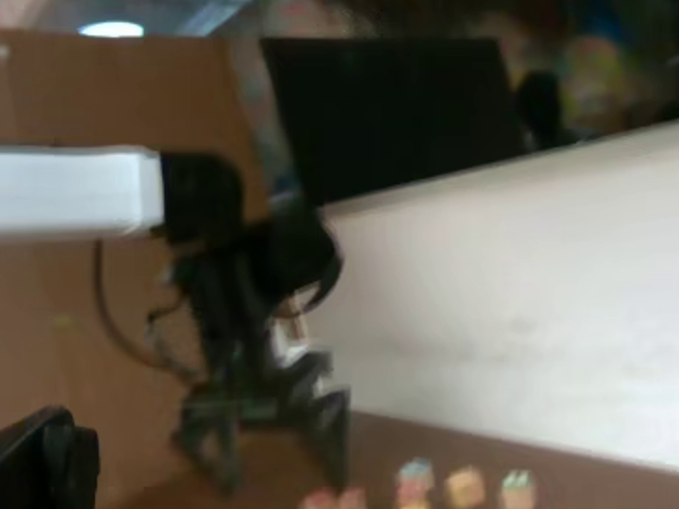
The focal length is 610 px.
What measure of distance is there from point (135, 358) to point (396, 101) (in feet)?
2.079

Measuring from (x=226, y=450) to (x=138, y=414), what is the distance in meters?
0.554

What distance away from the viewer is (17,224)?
38.0cm

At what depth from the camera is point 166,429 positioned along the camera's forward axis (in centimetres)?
104.5

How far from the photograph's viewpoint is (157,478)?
1026mm

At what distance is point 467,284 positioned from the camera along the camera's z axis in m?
0.865

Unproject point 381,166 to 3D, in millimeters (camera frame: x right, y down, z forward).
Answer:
(76, -155, 1063)

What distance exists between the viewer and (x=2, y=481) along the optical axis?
0.252ft

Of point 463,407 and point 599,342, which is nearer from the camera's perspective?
point 599,342

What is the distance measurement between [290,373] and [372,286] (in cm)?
56.1

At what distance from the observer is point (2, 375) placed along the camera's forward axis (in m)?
0.916

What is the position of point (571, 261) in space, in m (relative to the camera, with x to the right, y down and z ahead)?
(0.285, 0.009, 0.725)

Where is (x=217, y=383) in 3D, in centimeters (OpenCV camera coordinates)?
(-9.1, 9.6, 46.7)

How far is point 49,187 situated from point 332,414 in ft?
0.843

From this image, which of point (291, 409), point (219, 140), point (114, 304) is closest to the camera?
point (291, 409)

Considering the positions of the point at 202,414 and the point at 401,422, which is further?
the point at 401,422

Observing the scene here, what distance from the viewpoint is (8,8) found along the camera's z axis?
1.480 meters

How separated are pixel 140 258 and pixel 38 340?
20.1 cm

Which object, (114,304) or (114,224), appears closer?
(114,224)

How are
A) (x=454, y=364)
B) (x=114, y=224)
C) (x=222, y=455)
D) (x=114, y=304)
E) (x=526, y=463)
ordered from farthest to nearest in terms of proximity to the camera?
1. (x=114, y=304)
2. (x=454, y=364)
3. (x=526, y=463)
4. (x=222, y=455)
5. (x=114, y=224)

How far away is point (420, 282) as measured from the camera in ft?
3.078

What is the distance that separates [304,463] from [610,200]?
60.3cm

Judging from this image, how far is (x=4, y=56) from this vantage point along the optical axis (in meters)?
0.973
